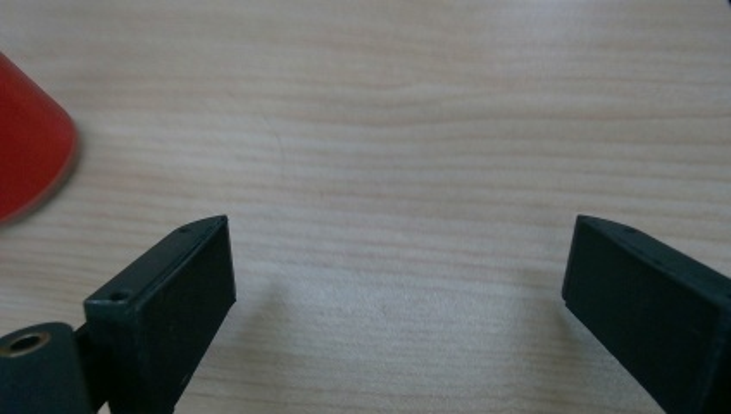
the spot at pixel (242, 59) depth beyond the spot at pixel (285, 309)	48 mm.
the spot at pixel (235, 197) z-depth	130 mm.
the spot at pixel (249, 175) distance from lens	134 mm.
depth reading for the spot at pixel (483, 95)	146 mm.
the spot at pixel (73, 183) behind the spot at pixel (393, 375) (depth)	32 mm.
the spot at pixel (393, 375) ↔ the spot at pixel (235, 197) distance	77 mm.
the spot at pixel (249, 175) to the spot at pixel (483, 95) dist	94 mm.
